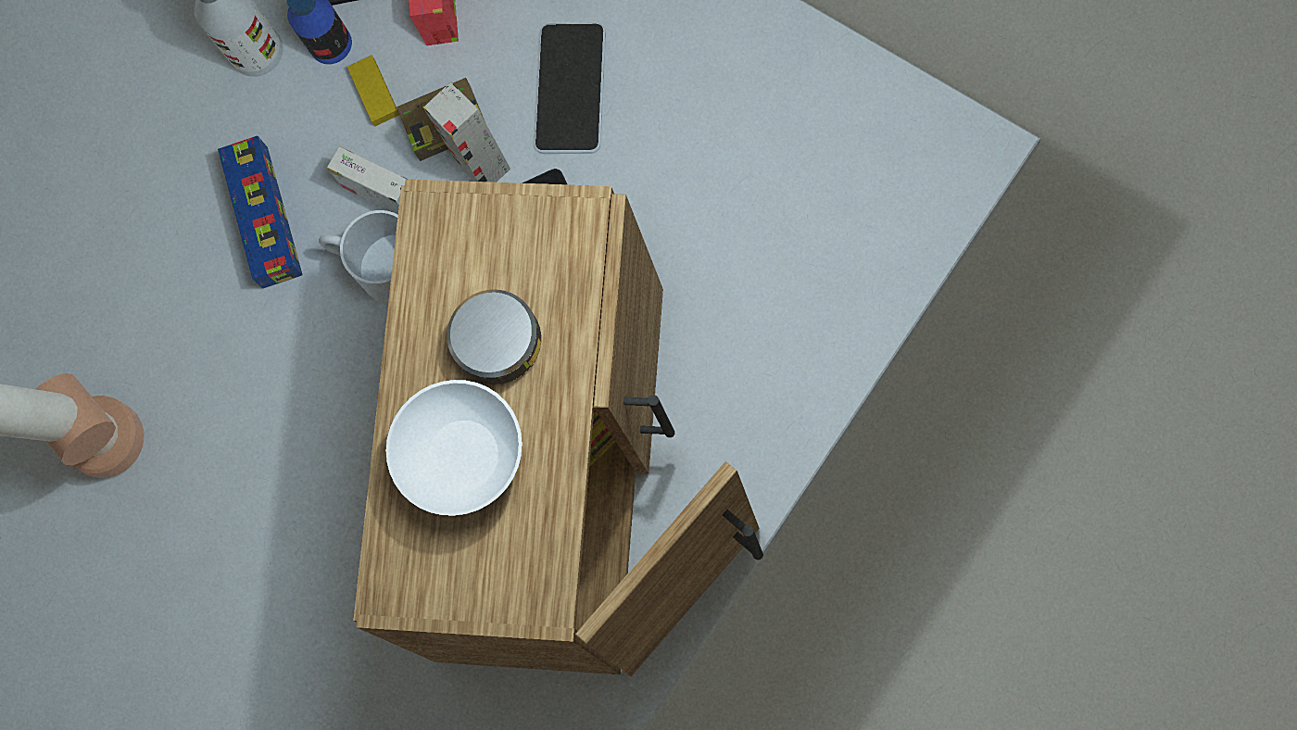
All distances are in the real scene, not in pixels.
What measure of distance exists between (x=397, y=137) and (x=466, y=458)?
583mm

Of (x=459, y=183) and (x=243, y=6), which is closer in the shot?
(x=459, y=183)

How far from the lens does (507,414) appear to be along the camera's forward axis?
72.33 inches

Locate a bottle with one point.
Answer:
(320, 30)

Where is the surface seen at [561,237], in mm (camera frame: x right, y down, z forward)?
(-83, -122, 1907)

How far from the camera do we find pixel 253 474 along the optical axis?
7.329 feet

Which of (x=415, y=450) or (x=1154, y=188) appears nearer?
(x=415, y=450)

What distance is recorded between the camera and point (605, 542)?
2157mm

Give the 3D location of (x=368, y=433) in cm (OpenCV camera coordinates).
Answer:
(-31.3, 7.6, 223.0)

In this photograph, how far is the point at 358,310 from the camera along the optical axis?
2.266m

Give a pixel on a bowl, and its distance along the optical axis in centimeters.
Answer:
(454, 447), 186.5 centimeters

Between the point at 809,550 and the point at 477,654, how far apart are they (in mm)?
978

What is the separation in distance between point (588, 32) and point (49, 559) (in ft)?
2.801

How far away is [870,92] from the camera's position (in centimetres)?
225.8

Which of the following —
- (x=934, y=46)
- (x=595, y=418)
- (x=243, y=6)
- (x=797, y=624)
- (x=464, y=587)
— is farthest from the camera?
(x=934, y=46)

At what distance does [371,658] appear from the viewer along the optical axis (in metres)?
2.168

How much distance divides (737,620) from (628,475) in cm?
78.3

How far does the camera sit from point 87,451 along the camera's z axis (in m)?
2.161

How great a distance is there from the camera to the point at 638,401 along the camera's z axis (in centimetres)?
195.8
